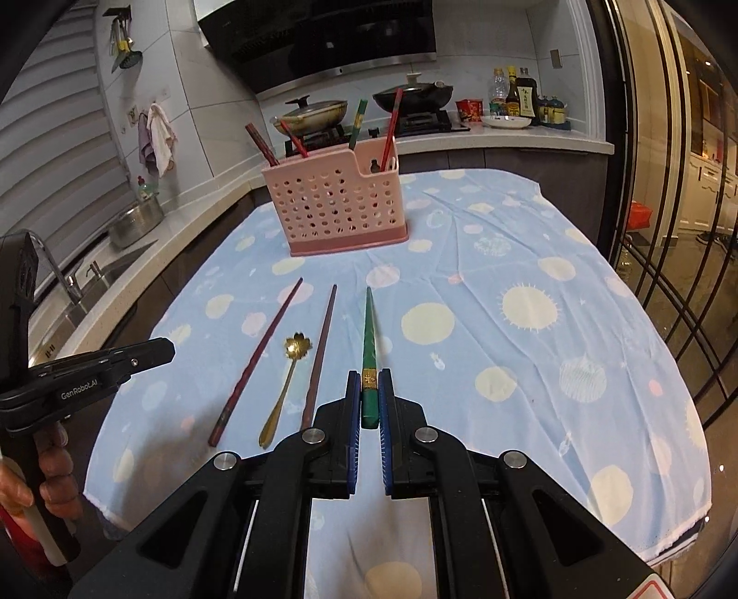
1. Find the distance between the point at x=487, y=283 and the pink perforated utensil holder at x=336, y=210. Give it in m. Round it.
0.22 m
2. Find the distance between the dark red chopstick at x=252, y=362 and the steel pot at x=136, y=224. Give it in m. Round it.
0.91 m
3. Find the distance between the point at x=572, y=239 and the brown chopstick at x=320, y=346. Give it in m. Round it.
0.37 m
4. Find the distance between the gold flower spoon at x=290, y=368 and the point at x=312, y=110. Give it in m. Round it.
1.02 m
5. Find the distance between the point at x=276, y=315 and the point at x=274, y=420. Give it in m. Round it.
0.14 m
